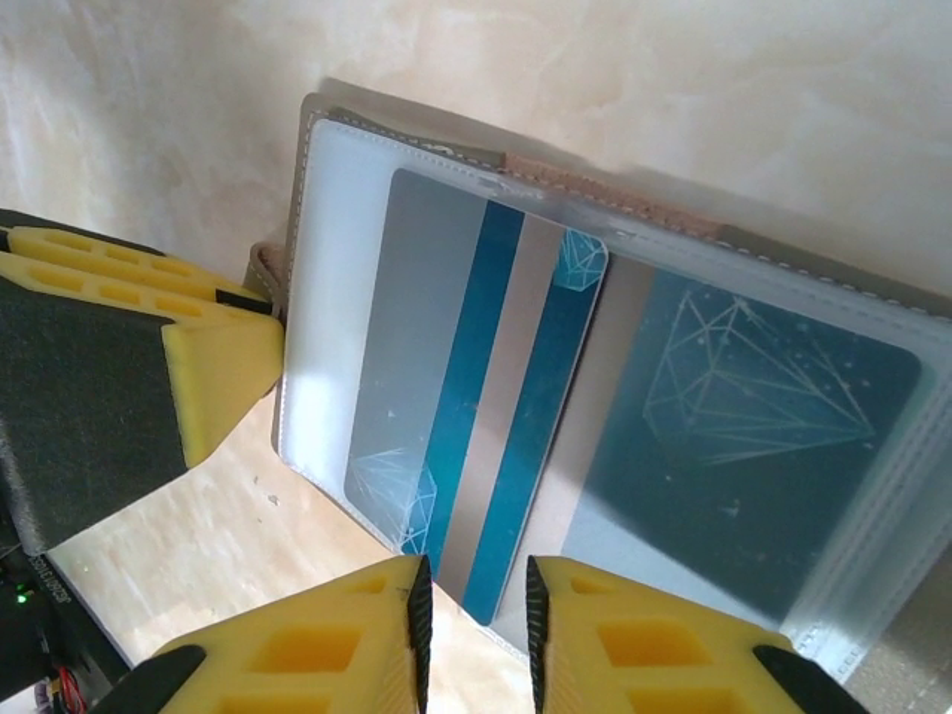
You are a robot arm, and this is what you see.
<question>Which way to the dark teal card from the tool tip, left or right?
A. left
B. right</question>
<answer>B. right</answer>
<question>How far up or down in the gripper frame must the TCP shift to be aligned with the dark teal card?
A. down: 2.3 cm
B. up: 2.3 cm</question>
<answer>B. up: 2.3 cm</answer>
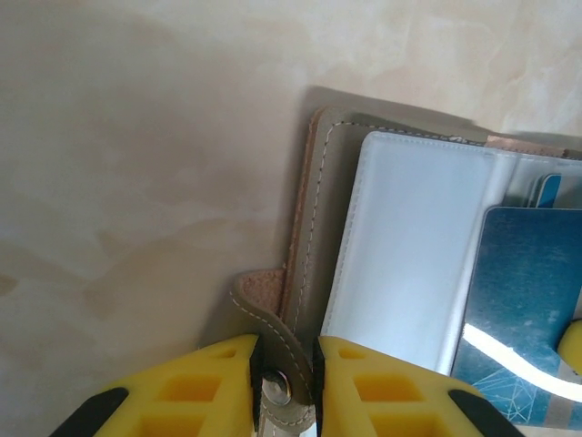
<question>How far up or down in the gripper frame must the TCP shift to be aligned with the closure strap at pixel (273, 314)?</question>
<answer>up: 1.3 cm</answer>
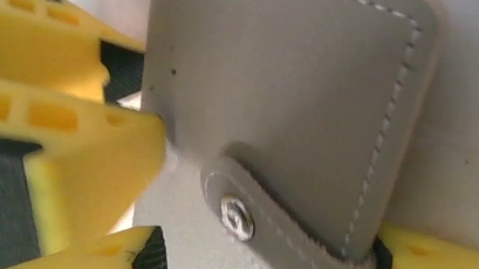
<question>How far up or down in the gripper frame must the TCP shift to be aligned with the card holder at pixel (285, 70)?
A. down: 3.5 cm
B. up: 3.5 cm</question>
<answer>B. up: 3.5 cm</answer>
